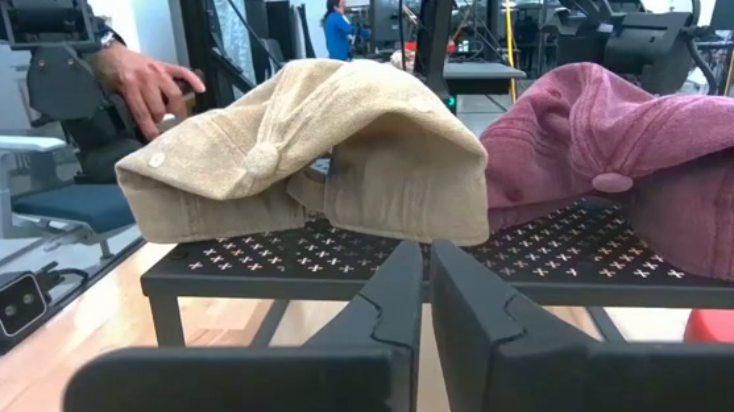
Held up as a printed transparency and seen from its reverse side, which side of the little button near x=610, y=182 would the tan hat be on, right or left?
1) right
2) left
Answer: 1
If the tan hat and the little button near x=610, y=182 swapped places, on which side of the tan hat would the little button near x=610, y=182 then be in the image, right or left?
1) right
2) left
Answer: 2
